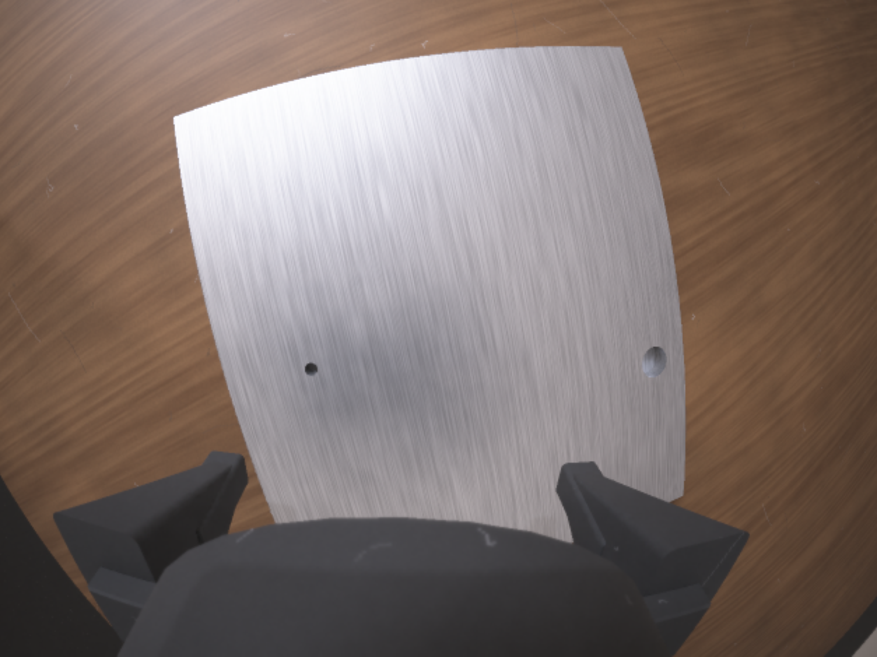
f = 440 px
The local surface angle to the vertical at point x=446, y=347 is 90°.
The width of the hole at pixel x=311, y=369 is 0.4 cm.
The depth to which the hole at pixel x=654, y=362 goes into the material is 0.7 cm.
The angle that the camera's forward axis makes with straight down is 12°.
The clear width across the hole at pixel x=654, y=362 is 1.2 cm.
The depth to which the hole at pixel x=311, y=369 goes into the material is 0.7 cm.
